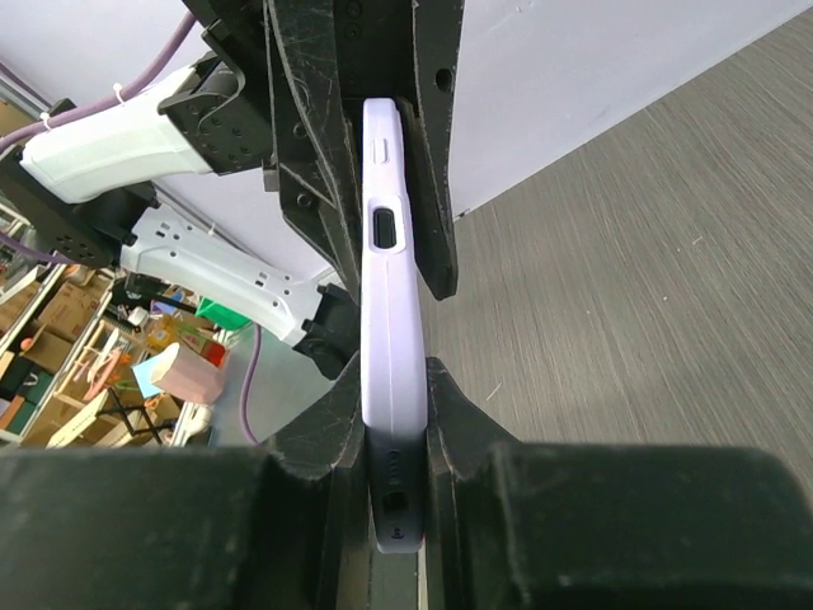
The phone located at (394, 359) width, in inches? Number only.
0.5
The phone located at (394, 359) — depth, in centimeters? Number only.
9.1
